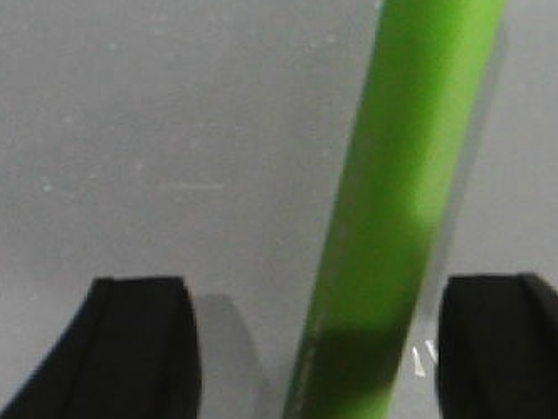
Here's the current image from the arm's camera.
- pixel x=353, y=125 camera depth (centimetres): 11.3
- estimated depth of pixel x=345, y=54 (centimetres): 12.1
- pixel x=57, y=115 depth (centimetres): 12.8
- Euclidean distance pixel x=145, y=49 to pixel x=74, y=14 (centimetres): 1.2
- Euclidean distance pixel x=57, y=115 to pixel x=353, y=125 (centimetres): 4.7
